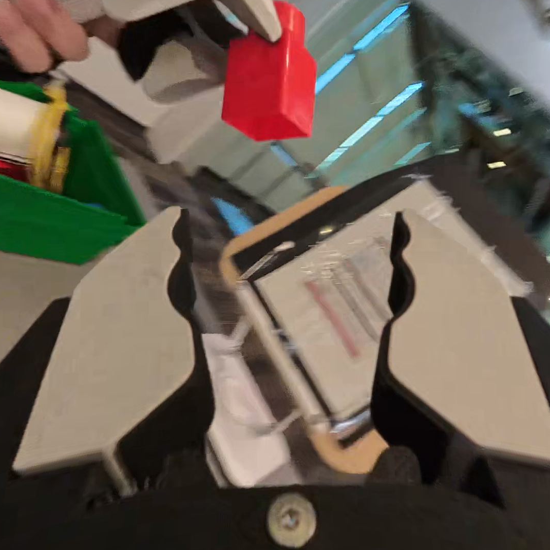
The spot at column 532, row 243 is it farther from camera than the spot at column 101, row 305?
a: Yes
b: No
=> a: Yes
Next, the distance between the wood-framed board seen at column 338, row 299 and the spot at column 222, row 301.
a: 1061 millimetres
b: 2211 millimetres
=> b: 2211 millimetres
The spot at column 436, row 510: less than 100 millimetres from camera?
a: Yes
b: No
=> a: Yes
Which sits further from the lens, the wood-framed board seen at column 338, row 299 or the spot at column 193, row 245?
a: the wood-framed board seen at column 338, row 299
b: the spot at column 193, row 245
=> b: the spot at column 193, row 245
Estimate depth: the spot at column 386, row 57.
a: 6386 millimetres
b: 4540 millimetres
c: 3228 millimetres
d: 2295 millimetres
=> b: 4540 millimetres
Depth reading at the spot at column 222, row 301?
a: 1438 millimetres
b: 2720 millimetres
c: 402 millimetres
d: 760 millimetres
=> b: 2720 millimetres
